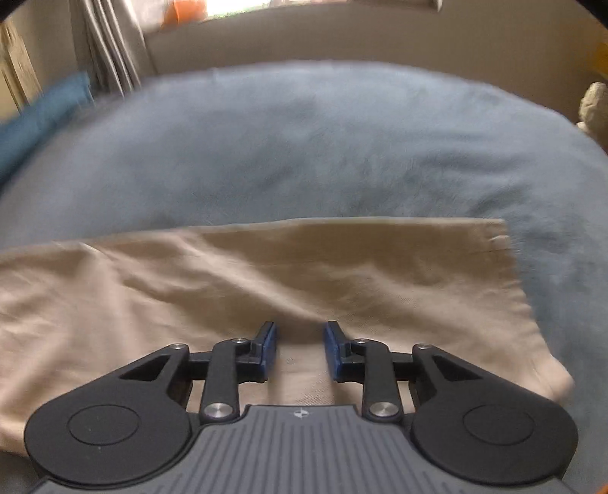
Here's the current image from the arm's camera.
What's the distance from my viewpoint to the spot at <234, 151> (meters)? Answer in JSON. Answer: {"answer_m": 0.279}
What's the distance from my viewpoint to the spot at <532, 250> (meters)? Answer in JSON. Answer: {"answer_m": 0.168}
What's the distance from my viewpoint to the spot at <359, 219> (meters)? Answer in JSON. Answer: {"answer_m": 0.187}
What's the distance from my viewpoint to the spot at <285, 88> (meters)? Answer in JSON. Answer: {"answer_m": 0.384}
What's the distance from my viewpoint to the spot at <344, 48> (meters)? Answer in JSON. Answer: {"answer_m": 0.860}
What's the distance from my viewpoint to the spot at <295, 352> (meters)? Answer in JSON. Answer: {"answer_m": 0.145}
